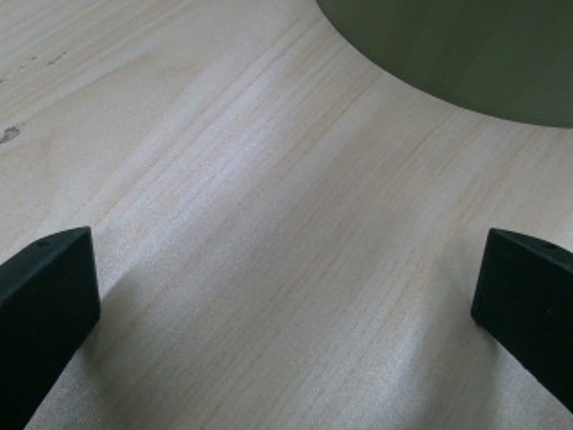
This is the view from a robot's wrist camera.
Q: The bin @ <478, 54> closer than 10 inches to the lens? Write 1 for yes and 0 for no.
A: 1
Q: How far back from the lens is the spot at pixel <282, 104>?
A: 5.1 inches
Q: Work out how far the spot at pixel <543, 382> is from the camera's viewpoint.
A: 3.0 inches
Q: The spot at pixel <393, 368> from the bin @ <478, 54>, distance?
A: 3.6 inches
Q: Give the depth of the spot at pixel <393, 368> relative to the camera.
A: 3.8 inches
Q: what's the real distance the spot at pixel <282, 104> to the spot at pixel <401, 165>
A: 1.7 inches
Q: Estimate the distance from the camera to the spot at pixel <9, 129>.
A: 4.6 inches
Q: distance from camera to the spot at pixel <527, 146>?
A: 5.1 inches
